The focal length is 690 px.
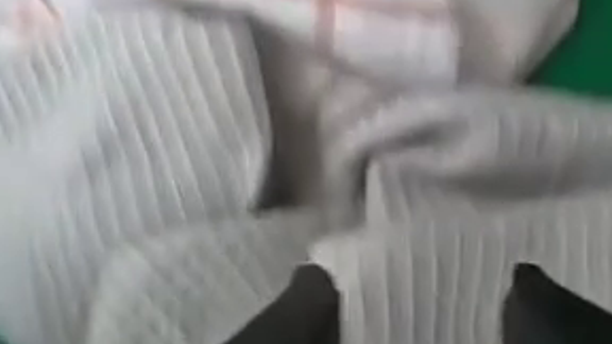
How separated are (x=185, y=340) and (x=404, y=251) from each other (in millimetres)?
72

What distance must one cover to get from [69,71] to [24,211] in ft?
0.179

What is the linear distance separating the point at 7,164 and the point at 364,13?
0.495 ft

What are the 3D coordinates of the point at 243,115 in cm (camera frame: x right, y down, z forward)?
(-2.2, -2.0, 24.6)

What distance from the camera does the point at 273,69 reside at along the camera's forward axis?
0.255m

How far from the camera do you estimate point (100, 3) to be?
0.260 metres

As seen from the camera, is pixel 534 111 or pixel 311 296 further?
pixel 534 111

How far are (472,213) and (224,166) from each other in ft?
0.291

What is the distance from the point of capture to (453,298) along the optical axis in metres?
0.213

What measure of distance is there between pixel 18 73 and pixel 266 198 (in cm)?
11.2

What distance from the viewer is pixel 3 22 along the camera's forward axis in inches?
11.58

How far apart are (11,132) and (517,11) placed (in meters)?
0.202

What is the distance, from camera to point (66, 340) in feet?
0.795

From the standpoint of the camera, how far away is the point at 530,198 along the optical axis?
9.11 inches

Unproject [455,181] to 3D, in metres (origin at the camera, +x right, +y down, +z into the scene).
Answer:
(0.051, 0.003, 0.230)

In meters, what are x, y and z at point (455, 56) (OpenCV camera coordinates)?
(0.052, -0.040, 0.237)

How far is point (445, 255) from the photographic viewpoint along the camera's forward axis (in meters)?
0.216

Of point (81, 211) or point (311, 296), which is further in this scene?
point (81, 211)

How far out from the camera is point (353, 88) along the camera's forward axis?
248mm

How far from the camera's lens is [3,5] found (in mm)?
295
